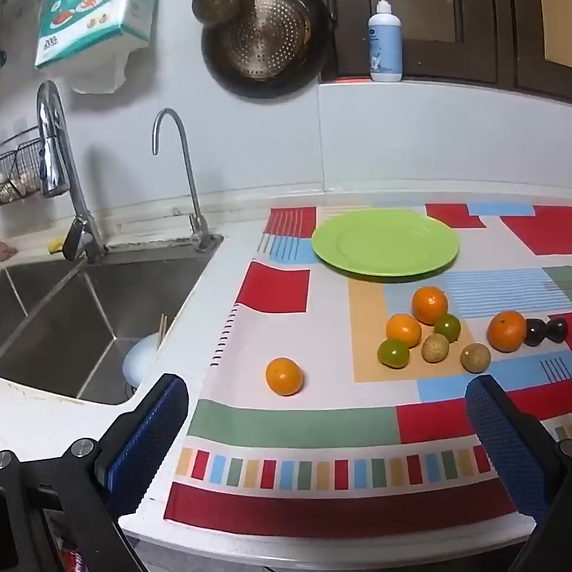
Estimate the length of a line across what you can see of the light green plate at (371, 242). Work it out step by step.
True span ≈ 21.6 cm
Edge pixels: (311, 242), (458, 242)
Span in the image = 458 - 311 = 147 px
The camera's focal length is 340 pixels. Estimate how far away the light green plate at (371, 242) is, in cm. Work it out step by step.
Distance from the camera = focal length · true span / span in the image = 340 · 21.6 / 147 = 50.0 cm
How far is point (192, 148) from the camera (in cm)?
57.0
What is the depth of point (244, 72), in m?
0.462
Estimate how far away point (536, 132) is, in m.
0.526
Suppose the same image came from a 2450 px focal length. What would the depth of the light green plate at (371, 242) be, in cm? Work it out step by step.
Distance from the camera = focal length · true span / span in the image = 2450 · 21.6 / 147 = 360.0 cm
